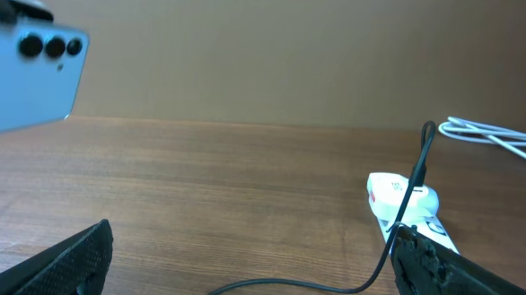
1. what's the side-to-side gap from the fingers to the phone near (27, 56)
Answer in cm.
About 13.2 centimeters to the left.
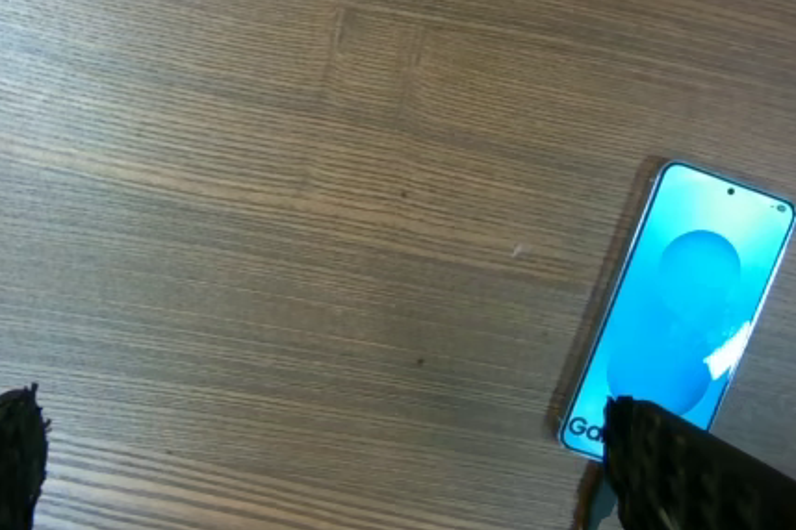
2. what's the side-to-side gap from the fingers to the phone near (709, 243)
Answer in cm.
About 17.5 centimeters to the right.
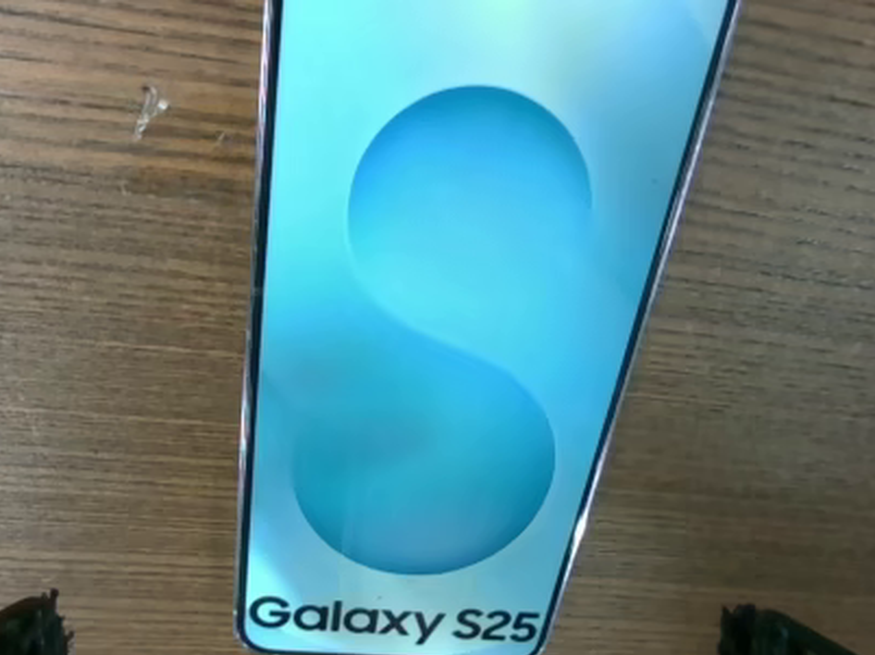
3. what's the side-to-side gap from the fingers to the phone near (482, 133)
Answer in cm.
About 1.3 centimeters to the right.
